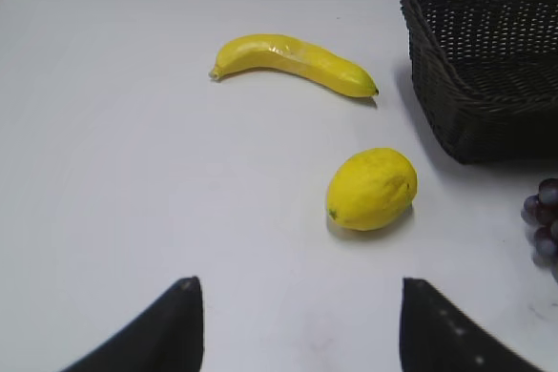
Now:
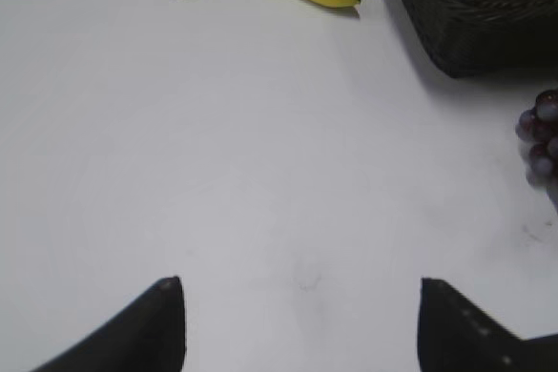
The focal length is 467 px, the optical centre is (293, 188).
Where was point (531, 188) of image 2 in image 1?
[537, 270]
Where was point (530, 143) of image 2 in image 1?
[535, 227]
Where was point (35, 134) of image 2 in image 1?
[78, 189]
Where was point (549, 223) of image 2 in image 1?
[555, 304]
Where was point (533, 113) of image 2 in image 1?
[537, 198]
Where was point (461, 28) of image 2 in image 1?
[467, 118]
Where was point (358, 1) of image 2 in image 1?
[376, 93]
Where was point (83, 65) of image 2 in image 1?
[128, 133]
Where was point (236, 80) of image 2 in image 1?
[262, 153]
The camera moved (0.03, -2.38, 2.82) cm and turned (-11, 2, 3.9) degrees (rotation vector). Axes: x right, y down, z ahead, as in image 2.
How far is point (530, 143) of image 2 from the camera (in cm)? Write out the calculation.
Match in image 1: (535, 227)
Lens distortion: small
With the camera's turn undone = (535, 227) rotated by (11, -2, -3.9) degrees = (515, 121)
Disparity in y = 121 - 143 = -22 px
Pixels from centre = 121 - 188 = -67 px
Depth = (focal length * move down - pixels from centre * move ahead) / disparity = (467 * (-2.38) - (-67) * 2.82) / (-22) = (-1111.46 - (-188.94)) / (-22) = -922.52 / (-22) = 41.9 cm
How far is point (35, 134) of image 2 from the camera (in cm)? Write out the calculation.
Match in image 1: (78, 189)
Lens distortion: small
With the camera's turn undone = (78, 189) rotated by (11, -2, -3.9) degrees = (52, 113)
Disparity in y = 113 - 134 = -21 px
Pixels from centre = 113 - 188 = -75 px
Depth = (focal length * move down - pixels from centre * move ahead) / disparity = (467 * (-2.38) - (-75) * 2.82) / (-21) = (-1111.46 - (-211.5)) / (-21) = -899.96 / (-21) = 42.9 cm
